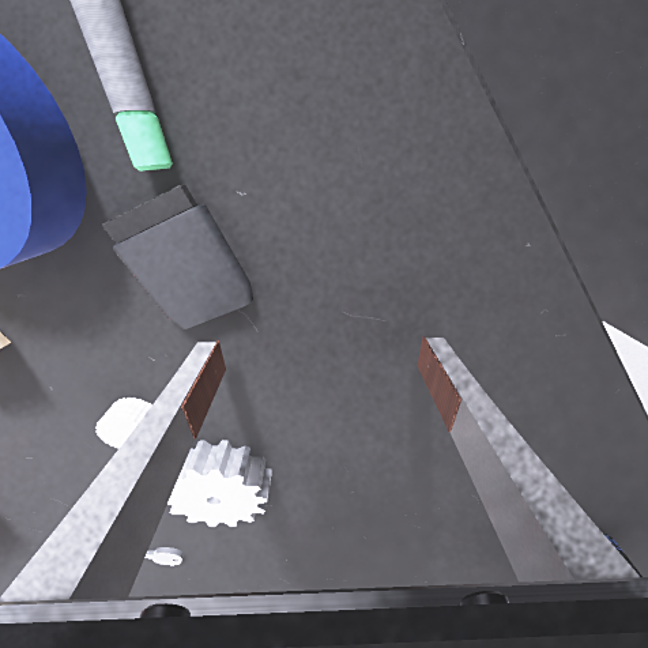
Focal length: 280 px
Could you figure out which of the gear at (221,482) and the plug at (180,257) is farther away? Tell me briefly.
the gear
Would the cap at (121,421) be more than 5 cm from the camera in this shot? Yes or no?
Yes.
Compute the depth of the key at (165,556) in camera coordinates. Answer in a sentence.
It's about 20.0 cm away.
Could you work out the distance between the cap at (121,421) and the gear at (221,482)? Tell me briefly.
About 5.2 cm apart.
